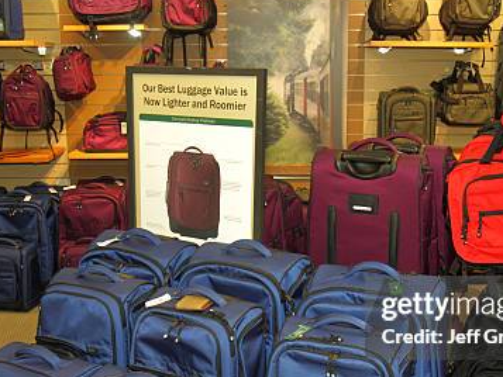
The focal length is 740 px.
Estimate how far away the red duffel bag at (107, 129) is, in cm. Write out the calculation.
Edges: (82, 132), (127, 131)
Physical size ≈ 32.9 cm
Size in pixels = √((127 − 82)² + (132 − 131)²) = 45 px
Depth = focal length × physical size ÷ size in pixels = 740 × 32.9 ÷ 45 = 541.0 cm
